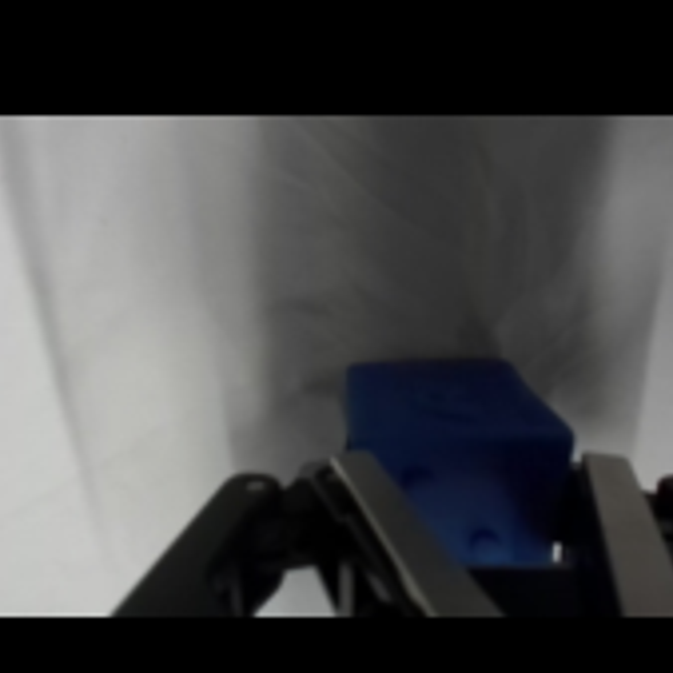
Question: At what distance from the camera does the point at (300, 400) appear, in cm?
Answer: Along the camera's viewing axis, the point at (300, 400) is 16.9 centimeters out.

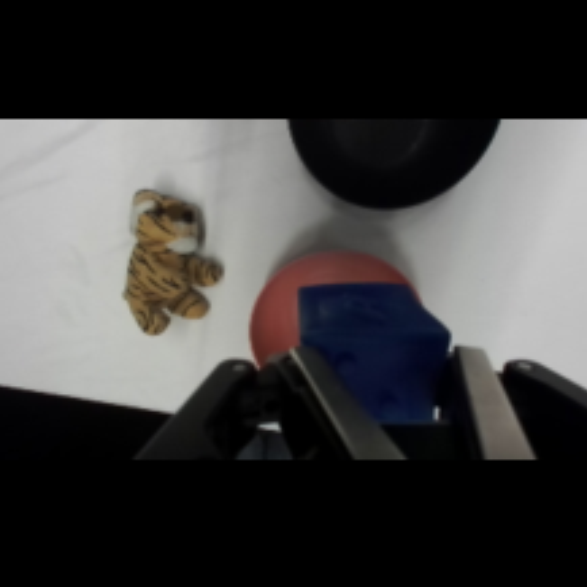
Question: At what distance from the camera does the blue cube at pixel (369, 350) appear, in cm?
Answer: Along the camera's viewing axis, the blue cube at pixel (369, 350) is 11.8 centimeters out.

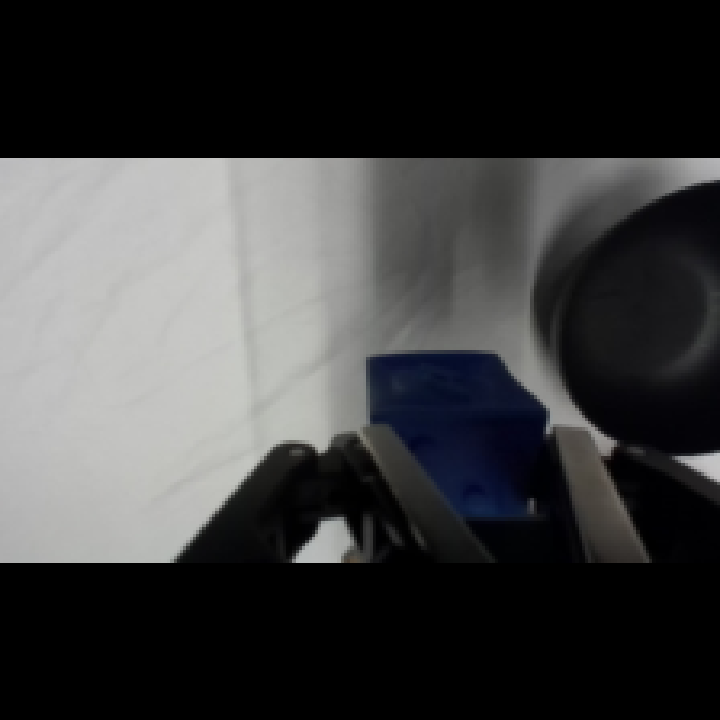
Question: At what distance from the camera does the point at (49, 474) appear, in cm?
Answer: Along the camera's viewing axis, the point at (49, 474) is 37.5 centimeters out.

